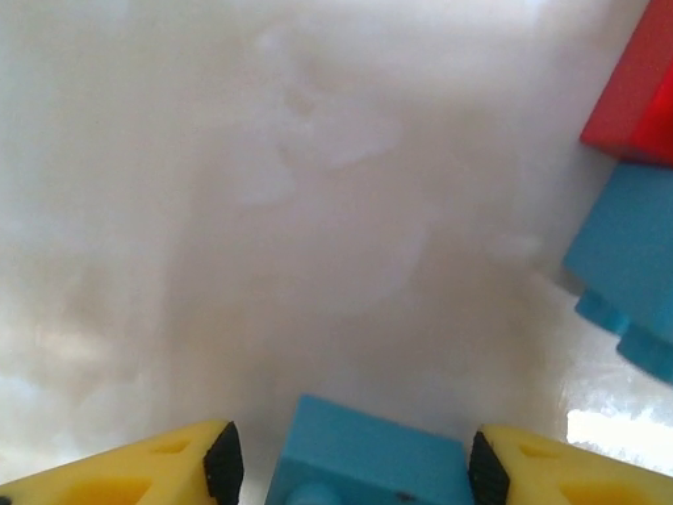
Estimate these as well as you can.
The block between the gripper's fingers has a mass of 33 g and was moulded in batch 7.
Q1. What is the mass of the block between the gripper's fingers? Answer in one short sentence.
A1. The block has a mass of 33 g.

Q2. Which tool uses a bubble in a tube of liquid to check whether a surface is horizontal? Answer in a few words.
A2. A spirit level

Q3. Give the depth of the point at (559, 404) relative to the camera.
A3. Roughly 0.093 m.

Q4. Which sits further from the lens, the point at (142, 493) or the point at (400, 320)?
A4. The point at (400, 320).

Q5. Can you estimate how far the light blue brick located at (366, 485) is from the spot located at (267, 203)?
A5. Roughly 0.049 m.

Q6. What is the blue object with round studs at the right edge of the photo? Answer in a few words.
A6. A toy building brick

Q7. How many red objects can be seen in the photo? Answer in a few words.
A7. One

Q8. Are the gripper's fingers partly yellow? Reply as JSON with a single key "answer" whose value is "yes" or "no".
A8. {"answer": "yes"}

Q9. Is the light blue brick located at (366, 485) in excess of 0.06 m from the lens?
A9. Yes.

